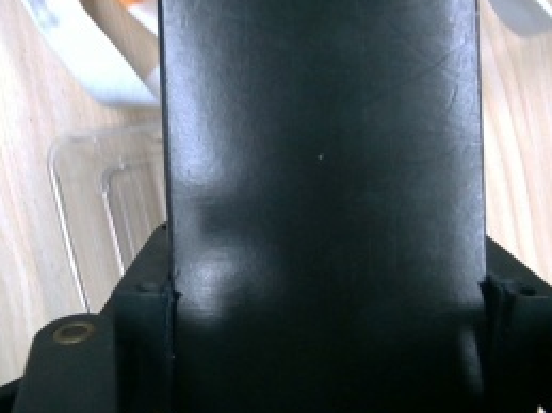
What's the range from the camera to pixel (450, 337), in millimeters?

75 millimeters

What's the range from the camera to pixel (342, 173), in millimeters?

75 millimeters

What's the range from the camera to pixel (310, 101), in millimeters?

75 millimeters

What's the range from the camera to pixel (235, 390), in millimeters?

74 millimeters

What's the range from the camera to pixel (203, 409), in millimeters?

74 millimeters

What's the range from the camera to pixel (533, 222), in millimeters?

284 millimeters

